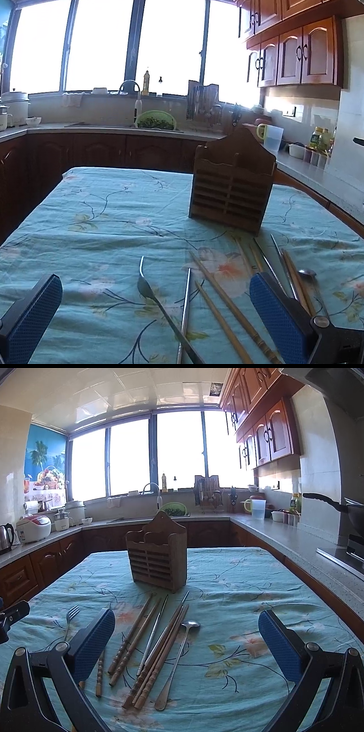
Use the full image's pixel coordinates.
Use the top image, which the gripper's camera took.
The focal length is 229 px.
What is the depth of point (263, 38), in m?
1.337
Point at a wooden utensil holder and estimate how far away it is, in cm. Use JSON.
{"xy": [231, 186], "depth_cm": 41.1}
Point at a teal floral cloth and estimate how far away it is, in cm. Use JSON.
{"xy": [98, 215], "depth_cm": 43.4}
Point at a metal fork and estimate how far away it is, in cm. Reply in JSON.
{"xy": [168, 314], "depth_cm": 23.5}
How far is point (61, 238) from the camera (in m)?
0.345
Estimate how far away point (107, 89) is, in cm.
192.5
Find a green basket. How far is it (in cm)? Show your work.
Location: (155, 121)
Edges: (137, 118), (176, 121)
Span in the image = sqrt((176 - 137)^2 + (121 - 118)^2) = 39 px
Actual span: about 30.9 cm
Distance from the camera = focal length * actual span / span in the image = 229 * 30.9 / 39 = 181.4 cm
